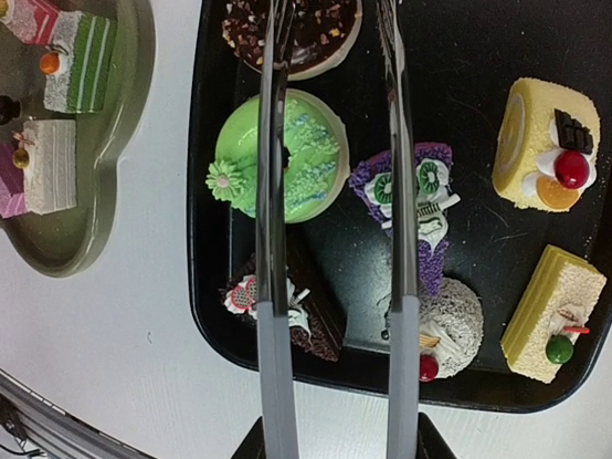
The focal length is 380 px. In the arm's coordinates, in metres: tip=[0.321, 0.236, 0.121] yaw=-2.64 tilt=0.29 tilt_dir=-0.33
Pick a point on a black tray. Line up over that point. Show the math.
Black tray: pixel (588, 33)
Where the gripper would land: (386, 279)
Offset right in the picture ~ 0.111 m
Offset up in the picture ~ 0.140 m
Picture right, in the arm's axes = (cos(yaw), sin(yaw)) = (cos(-2.64), sin(-2.64)) = (-0.877, -0.481)
Picture up, in the arm's axes = (-sin(yaw), cos(yaw)) = (0.481, -0.877)
Move = offset right * picture right + offset up * picture up = 0.111 * (-0.877, -0.481) + 0.140 * (0.481, -0.877) = (-0.030, -0.176) m
New position = tip + move = (0.321, 0.236) + (-0.030, -0.176) = (0.291, 0.060) m
Length of the move = sqrt((-0.030)**2 + (-0.176)**2) = 0.179 m
Lined up to begin with (within 0.02 m)? 0.179 >= 0.02, so no
